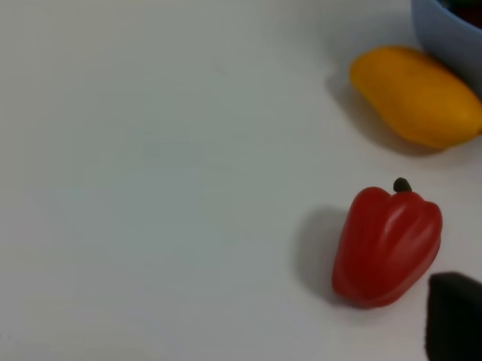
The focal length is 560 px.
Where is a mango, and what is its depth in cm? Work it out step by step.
Position in the image: (417, 98)
Endpoints: (387, 126), (445, 69)
Size in the image = √((445 − 387)² + (126 − 69)²) = 81 px
True size ≈ 5.8 cm
Distance from the camera = focal length × true size ÷ size in the image = 560 × 5.8 ÷ 81 = 40.1 cm
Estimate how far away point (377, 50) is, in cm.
43.9
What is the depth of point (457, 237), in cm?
37.2
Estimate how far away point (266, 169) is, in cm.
40.7
